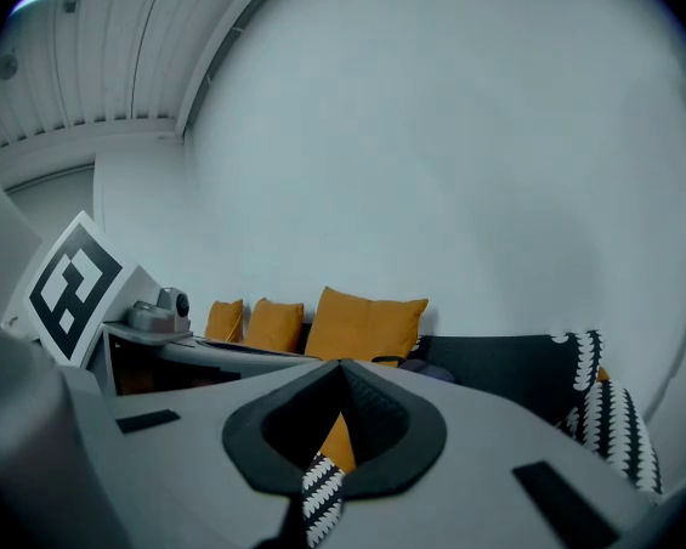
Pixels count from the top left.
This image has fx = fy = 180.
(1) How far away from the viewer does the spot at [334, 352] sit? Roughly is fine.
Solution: From where the picture was taken, the spot at [334, 352] is about 51 cm away.
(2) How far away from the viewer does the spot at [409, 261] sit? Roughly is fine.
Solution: From where the picture was taken, the spot at [409, 261] is about 51 cm away.
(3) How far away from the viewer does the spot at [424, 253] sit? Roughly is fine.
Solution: From where the picture was taken, the spot at [424, 253] is about 48 cm away.
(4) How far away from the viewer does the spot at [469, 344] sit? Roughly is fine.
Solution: From where the picture was taken, the spot at [469, 344] is about 43 cm away.
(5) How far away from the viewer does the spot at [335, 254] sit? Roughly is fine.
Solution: From where the picture was taken, the spot at [335, 254] is about 66 cm away.
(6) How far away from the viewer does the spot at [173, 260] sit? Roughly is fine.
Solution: From where the picture was taken, the spot at [173, 260] is about 144 cm away.
